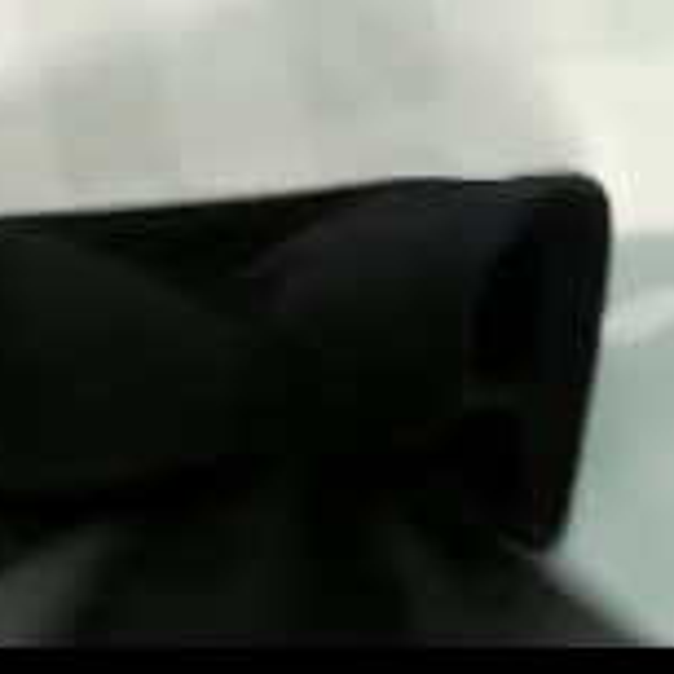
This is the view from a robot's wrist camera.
<question>Need depth of point (x=178, y=19) from the camera. I need it in centimeters.</question>
<answer>Around 29.7 cm</answer>
<question>Need depth of point (x=257, y=103) from the camera. I need it in centimeters.</question>
<answer>Around 29.8 cm</answer>
<question>Need depth of point (x=240, y=112) from the camera. I need it in centimeters.</question>
<answer>Around 30.0 cm</answer>
